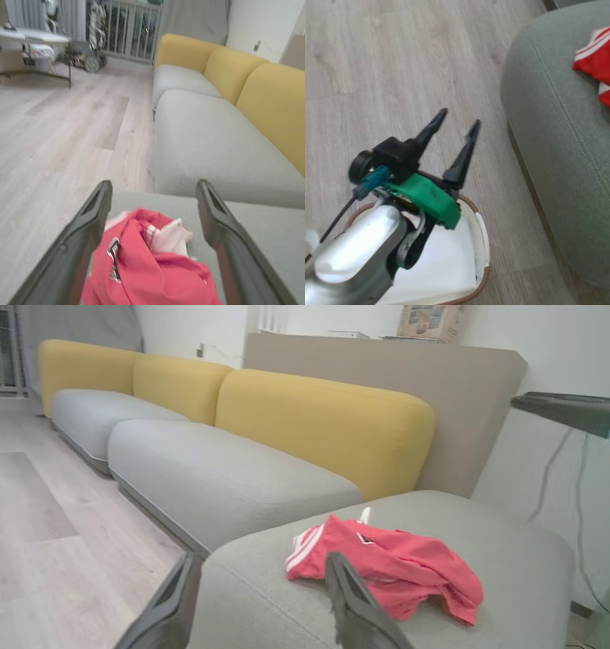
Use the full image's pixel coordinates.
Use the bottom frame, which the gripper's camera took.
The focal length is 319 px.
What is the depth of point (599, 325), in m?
1.074
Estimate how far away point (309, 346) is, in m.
1.752
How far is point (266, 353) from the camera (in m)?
2.007
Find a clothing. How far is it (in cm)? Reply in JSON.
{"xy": [396, 566], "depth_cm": 41.7}
